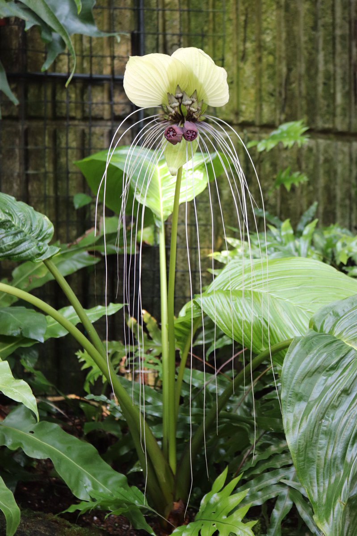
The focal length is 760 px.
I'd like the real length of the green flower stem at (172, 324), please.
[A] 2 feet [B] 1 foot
A
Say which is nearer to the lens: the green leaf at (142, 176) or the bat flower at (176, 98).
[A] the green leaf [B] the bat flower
B
